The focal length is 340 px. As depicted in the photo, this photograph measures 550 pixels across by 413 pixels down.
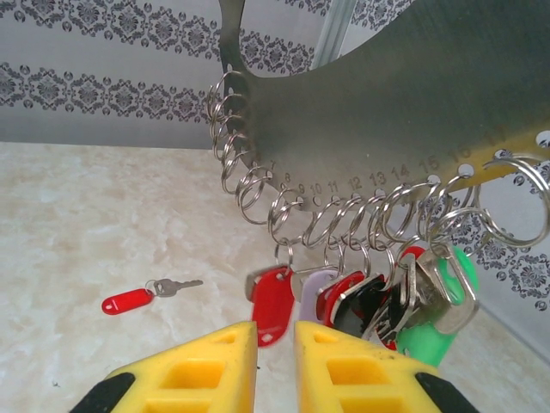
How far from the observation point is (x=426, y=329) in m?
0.11

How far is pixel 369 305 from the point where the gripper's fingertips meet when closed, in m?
0.04

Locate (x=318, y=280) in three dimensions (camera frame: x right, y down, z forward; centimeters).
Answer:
(1.8, 2.8, 13.7)

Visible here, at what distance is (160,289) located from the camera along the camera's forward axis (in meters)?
0.36

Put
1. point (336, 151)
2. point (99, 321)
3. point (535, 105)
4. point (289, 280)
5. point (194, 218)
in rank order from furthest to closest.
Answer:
point (194, 218) > point (99, 321) > point (289, 280) > point (336, 151) > point (535, 105)

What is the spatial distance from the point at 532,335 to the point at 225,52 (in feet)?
1.86

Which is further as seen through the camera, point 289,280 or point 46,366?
point 46,366

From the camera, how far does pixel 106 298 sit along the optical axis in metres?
0.33

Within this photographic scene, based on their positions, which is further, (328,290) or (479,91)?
(328,290)

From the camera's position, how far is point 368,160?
11.4cm

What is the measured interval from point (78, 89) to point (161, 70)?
148 mm

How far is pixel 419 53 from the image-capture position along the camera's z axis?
8.9 cm

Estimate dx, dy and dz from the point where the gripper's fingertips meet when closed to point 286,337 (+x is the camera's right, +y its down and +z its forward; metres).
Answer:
(0.011, 0.100, 0.264)

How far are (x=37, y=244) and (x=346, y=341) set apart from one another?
40.5 cm

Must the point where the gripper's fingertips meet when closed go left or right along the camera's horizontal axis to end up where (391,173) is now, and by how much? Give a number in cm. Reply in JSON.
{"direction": "right", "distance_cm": 3.7}

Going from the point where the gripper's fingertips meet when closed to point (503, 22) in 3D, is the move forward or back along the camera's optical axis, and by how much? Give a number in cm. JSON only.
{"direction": "back", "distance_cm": 1.9}

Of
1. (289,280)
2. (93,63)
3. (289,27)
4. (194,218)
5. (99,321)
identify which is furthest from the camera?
(289,27)

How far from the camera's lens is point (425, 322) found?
4.34 inches

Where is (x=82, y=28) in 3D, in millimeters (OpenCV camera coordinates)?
(-314, -295, 544)

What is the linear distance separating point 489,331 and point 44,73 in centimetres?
78.5

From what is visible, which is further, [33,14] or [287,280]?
[33,14]

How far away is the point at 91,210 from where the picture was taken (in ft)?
1.46

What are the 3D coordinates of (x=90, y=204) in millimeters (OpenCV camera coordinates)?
(-249, -8, 454)

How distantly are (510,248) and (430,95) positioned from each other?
1.705ft

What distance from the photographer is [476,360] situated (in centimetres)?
40.5

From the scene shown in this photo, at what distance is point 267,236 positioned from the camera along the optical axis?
0.51 metres
